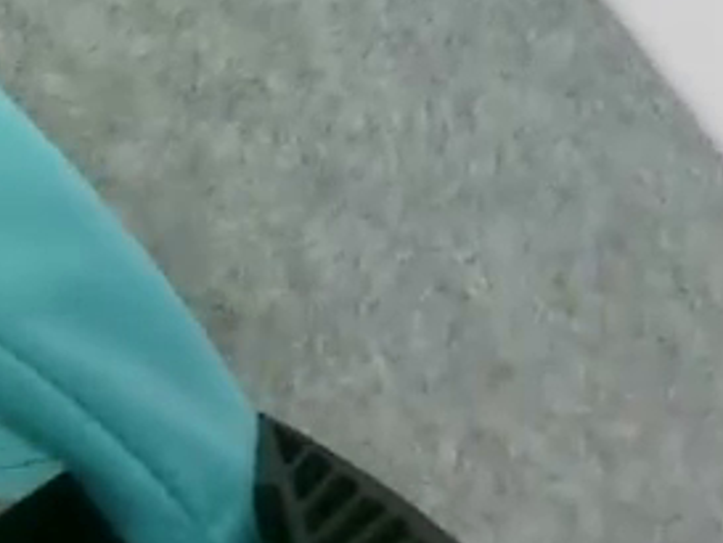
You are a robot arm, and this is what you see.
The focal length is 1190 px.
Input: How far away from the viewer does pixel x=554, y=303 sit? Tell me briefly.
Output: Looks like 0.352 m.
Input: How far off is pixel x=398, y=295 from whoever took this picture? Answer in a sentence.
Output: The depth is 0.310 m.
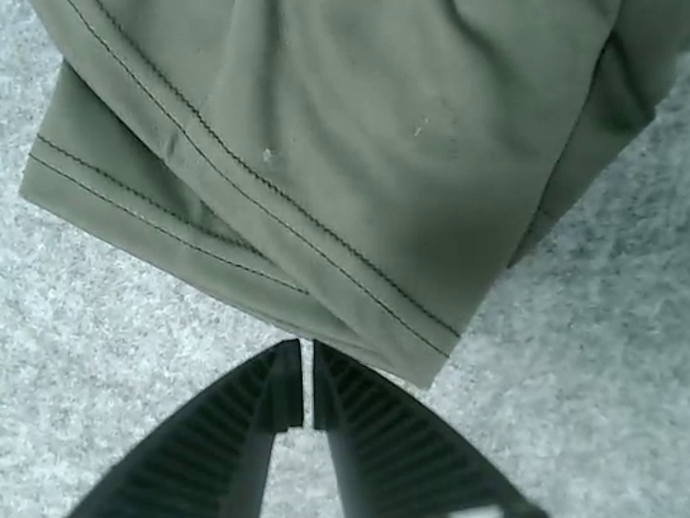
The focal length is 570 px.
Input: How far away from the viewer does the olive shirt @ x=350, y=117 sit? Tell me briefly.
Output: Looks like 0.161 m.
Input: How far off is pixel x=106, y=328 from whoever took this picture? Answer in a sentence.
Output: The depth is 0.190 m.
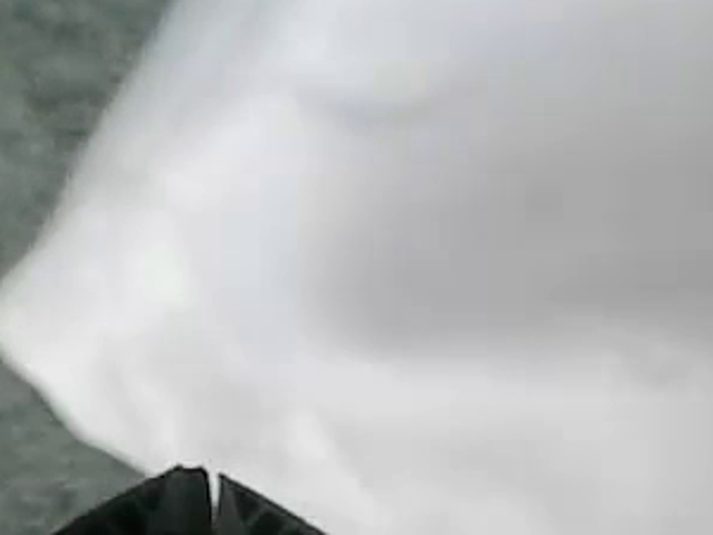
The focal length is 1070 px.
Input: How far away from the viewer does the white shirt @ x=616, y=231 sit? Tell me briefly.
Output: Looks like 0.166 m.
Input: How far off is pixel x=267, y=217 from whoever took this picture? Answer in a sentence.
Output: The depth is 0.164 m.
